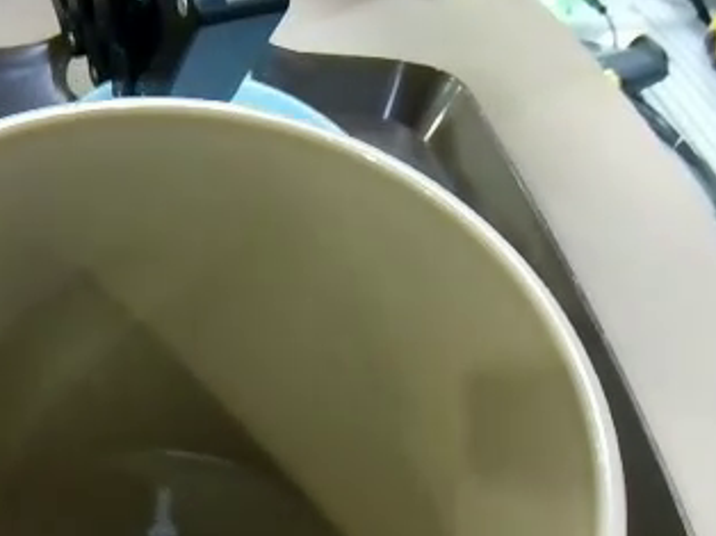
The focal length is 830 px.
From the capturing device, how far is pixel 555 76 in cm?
50.0

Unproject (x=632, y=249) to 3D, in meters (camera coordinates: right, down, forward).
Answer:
(0.135, -0.012, 0.394)

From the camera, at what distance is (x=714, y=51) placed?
0.98 m

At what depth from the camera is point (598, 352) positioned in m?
0.29

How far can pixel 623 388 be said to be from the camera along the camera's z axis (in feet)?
0.92

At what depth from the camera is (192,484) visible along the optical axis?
153 millimetres

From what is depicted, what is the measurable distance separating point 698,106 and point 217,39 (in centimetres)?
80.4

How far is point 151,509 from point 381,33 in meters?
0.38

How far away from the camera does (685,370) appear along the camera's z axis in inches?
13.59

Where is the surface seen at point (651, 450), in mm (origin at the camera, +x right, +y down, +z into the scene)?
(101, 58, 265)

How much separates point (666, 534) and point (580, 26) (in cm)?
73.9

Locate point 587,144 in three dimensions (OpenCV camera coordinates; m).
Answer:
(0.128, -0.070, 0.451)

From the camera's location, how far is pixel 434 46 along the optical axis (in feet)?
1.58

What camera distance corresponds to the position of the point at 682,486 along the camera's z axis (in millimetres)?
299

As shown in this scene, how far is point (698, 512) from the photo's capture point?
29.2 centimetres
